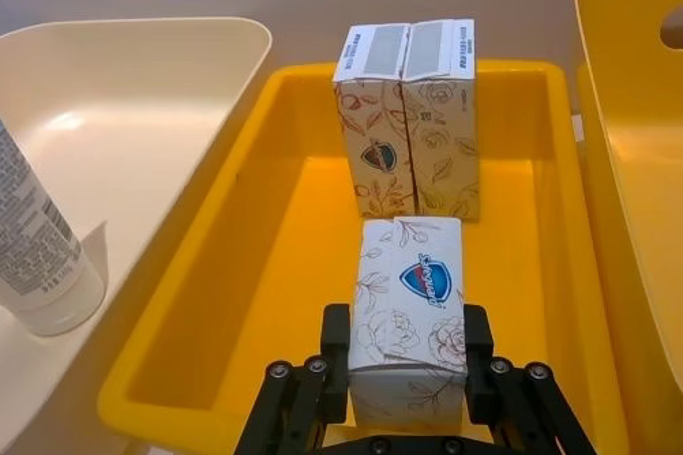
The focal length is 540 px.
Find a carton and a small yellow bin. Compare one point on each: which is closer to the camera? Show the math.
Carton: pixel (406, 353), depth: about 15.2 cm
Small yellow bin: pixel (267, 251), depth: about 32.1 cm
Compare the depths: 15.2 < 32.1
Answer: carton
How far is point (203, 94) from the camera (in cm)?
43.8
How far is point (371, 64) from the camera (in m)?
0.273
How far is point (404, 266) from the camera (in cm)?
16.7
